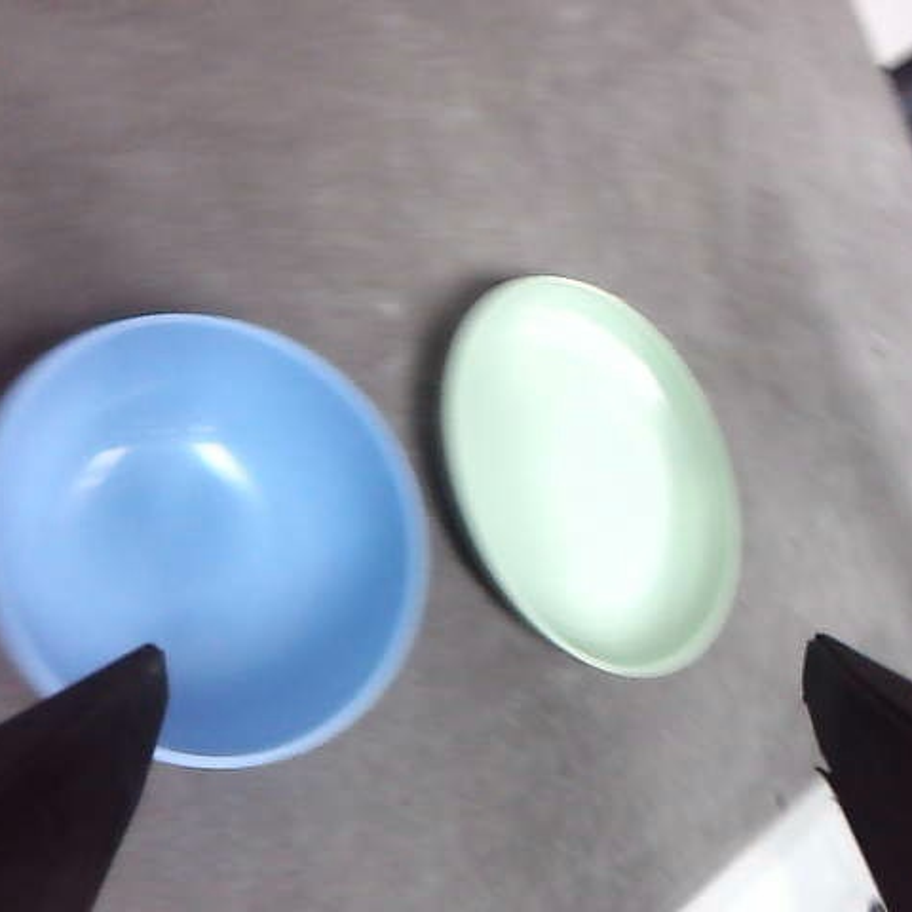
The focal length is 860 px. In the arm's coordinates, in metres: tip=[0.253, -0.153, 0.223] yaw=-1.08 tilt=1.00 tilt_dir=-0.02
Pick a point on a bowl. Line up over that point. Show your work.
Bowl: at (200, 534)
Spot straight below the gripper: (96, 791)
Gap right in the image: about 0.013 m
Gap up in the image: about 0.082 m
Image right, in the arm's axes = (cos(yaw), sin(yaw)) = (cos(-1.08), sin(-1.08)) = (0.471, -0.882)
Image up, in the arm's axes = (-sin(yaw), cos(yaw)) = (0.882, 0.471)
Move = gap right * image right + gap up * image up = 0.013 * (0.471, -0.882) + 0.082 * (0.882, 0.471) = (0.078, 0.027) m
Target = tip + move = (0.253, -0.153) + (0.078, 0.027) = (0.331, -0.126) m
Length of the move = sqrt(0.078^2 + 0.027^2) = 0.083 m
Lined up before the move (within 0.02 m)? 0.083 >= 0.02, so no
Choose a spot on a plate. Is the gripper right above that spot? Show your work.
Plate: at (589, 474)
Spot straight below the gripper: (96, 791)
Gap right in the image: about 0.209 m
Gap up in the image: about 0.165 m
Image right, in the arm's axes = (cos(yaw), sin(yaw)) = (cos(-1.08), sin(-1.08)) = (0.471, -0.882)
Image up, in the arm's axes = (-sin(yaw), cos(yaw)) = (0.882, 0.471)
Move = gap right * image right + gap up * image up = 0.209 * (0.471, -0.882) + 0.165 * (0.882, 0.471) = (0.244, -0.107) m
Target = tip + move = (0.253, -0.153) + (0.244, -0.107) = (0.497, -0.260) m
Length of the move = sqrt(0.244^2 + (-0.107)^2) = 0.266 m
Lined up (within 0.02 m)? 0.266 >= 0.02, so no
